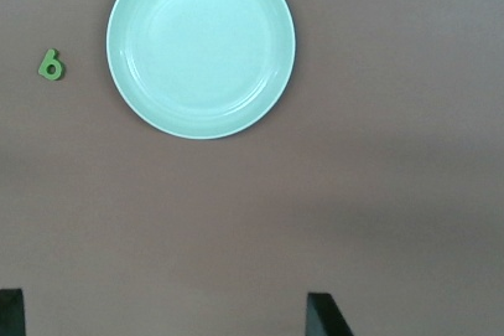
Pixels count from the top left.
Question: What's the depth to the blue plate at pixel [202, 27]?
a. 38.8 inches
b. 10.7 inches
c. 20.4 inches
d. 73.7 inches
Answer: c

Question: sideways offset the blue plate at pixel [202, 27] vs gripper
Answer: Right 0.6 inches.

Question: In the gripper frame, what's the up/down move from the current aim to the blue plate at pixel [202, 27]?
a. down 5.0 inches
b. up 5.0 inches
Answer: b

